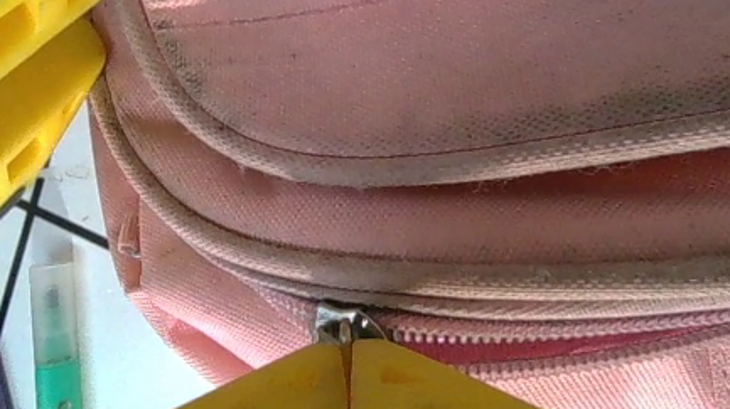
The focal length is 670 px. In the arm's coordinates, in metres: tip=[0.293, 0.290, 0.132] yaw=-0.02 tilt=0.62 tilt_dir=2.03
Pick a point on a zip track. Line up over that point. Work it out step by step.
Zip track: pixel (636, 317)
Going straight down, the gripper lands at: (384, 345)
Error right in the image ≈ 0.041 m
Error up in the image ≈ 0.004 m
Image right, in the arm's axes = (cos(yaw), sin(yaw)) = (cos(-0.02), sin(-0.02)) = (1.000, -0.020)
Image up, in the arm's axes = (-sin(yaw), cos(yaw)) = (0.020, 1.000)
Move = error right · image right + error up · image up = 0.041 · (1.000, -0.020) + 0.004 · (0.020, 1.000) = (0.041, 0.003) m
Target = tip + move = (0.293, 0.290) + (0.041, 0.003) = (0.334, 0.293) m
Length of the move = √(0.041² + 0.003²) = 0.041 m
Already lined up (within 0.02 m)? 0.041 ≥ 0.02, so no
